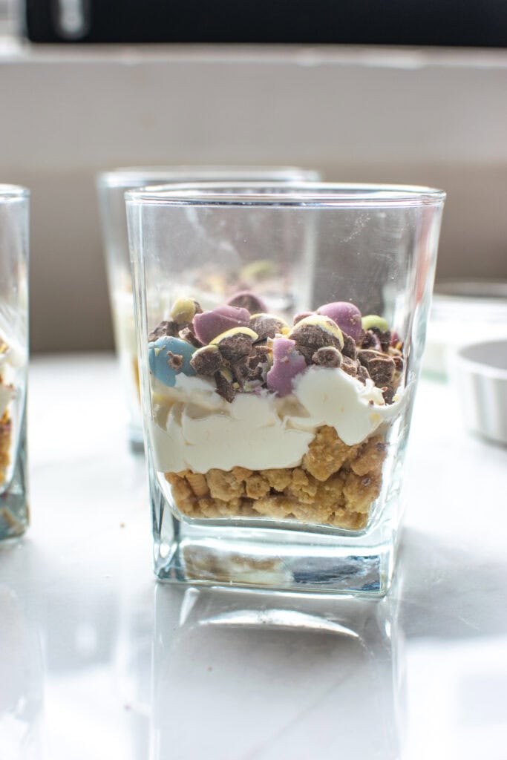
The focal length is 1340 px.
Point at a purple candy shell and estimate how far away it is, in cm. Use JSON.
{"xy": [284, 367], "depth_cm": 31.1}
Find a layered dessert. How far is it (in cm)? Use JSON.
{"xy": [274, 409], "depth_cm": 31.5}
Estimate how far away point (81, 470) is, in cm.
42.9
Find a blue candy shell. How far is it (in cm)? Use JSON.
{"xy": [162, 358], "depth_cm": 32.1}
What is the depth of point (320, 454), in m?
0.316
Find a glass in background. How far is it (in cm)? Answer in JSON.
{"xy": [122, 254], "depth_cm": 44.7}
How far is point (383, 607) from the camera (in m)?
0.328
